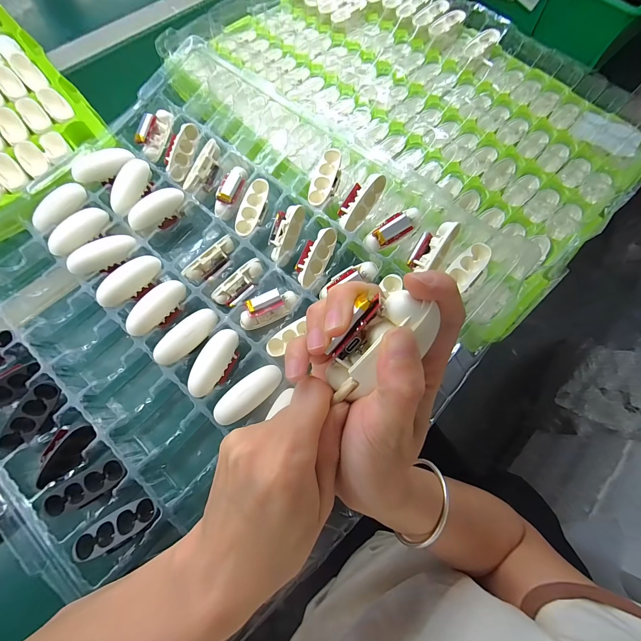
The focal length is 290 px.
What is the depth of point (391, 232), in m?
0.271
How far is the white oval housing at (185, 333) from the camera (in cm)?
27.0
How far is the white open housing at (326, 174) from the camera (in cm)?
29.9
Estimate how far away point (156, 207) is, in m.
0.309
